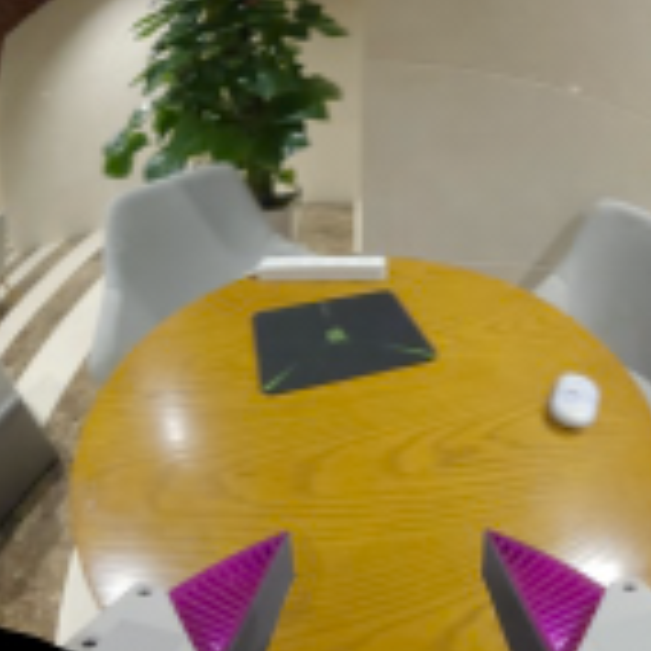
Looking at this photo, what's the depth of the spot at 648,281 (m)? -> 0.889 m
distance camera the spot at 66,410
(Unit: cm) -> 165.5 cm
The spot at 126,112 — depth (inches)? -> 129.8 in
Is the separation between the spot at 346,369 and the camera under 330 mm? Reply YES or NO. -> NO
